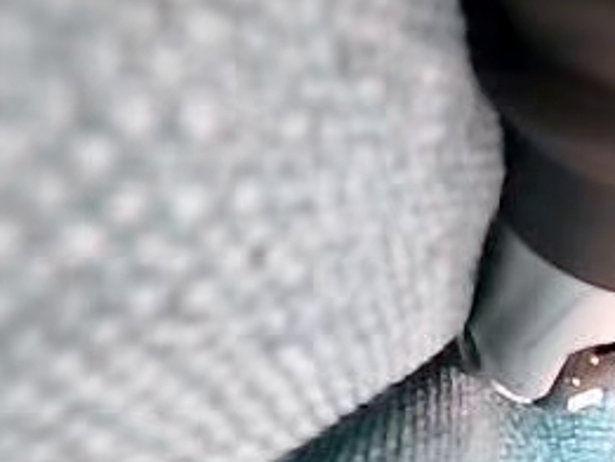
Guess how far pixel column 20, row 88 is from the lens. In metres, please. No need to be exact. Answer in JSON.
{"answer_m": 0.05}
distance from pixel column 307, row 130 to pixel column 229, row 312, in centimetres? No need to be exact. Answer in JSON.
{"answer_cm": 2}
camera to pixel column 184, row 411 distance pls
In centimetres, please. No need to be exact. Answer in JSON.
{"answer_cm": 7}
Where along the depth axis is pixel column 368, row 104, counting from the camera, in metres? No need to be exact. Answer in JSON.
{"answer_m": 0.06}
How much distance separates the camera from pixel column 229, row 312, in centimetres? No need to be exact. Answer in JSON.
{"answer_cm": 6}
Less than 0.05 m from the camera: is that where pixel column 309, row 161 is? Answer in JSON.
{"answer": false}
